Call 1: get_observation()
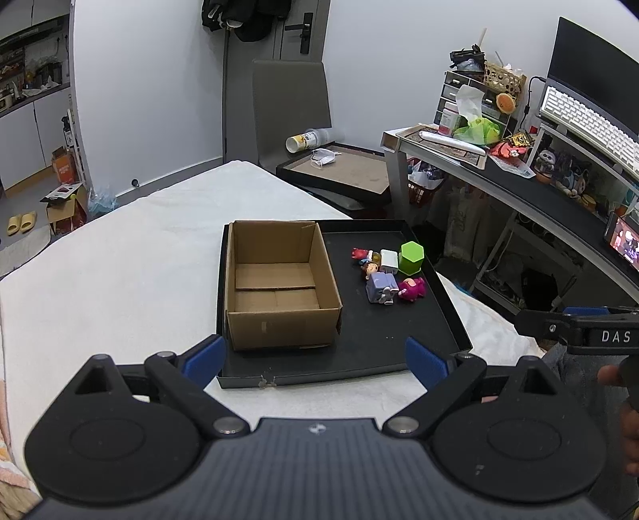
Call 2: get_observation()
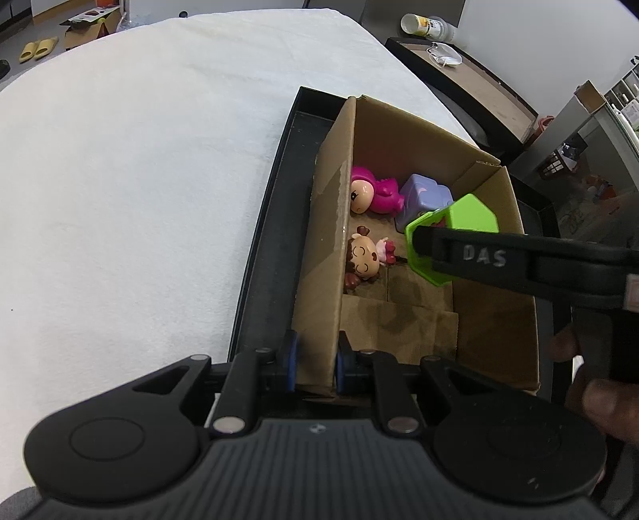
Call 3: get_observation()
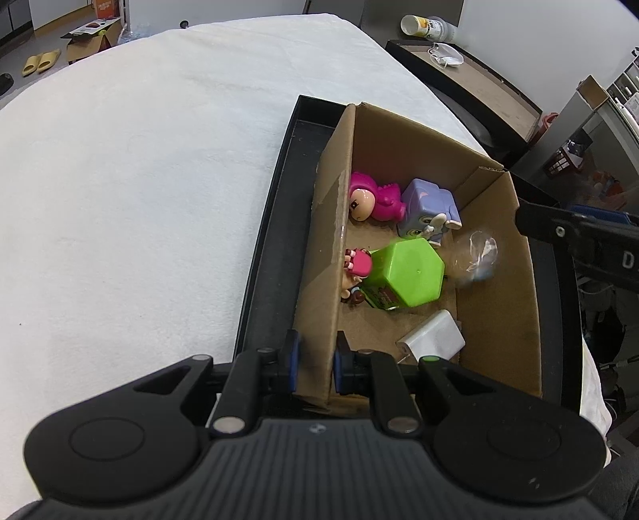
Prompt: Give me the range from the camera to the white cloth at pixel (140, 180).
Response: It's about 23.9 cm away.

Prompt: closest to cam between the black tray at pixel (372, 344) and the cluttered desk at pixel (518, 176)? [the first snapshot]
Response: Should be the black tray.

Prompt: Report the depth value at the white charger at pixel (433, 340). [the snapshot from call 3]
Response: The camera is 21.2 cm from the white charger at pixel (433, 340).

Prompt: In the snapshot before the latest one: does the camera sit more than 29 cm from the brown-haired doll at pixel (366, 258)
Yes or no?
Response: no

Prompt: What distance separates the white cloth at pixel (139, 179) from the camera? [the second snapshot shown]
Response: It's about 22.8 cm away.

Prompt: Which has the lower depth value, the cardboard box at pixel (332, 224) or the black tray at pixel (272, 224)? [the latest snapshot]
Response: The closer one is the cardboard box.

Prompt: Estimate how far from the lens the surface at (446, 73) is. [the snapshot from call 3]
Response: The camera is 54.7 cm from the surface at (446, 73).

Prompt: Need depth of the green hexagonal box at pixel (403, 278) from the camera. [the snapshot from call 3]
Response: Roughly 19.8 cm from the viewpoint.

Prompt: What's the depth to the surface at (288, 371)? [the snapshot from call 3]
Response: 9.8 cm from the camera.

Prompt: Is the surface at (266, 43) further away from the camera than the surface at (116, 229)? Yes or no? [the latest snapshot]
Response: yes

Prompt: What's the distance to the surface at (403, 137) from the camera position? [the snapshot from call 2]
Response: Somewhere near 22.0 cm.

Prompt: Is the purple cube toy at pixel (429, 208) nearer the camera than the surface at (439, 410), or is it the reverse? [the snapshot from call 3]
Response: It's the surface at (439, 410).

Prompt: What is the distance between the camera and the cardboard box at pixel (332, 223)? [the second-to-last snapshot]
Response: Depth: 16.5 cm.

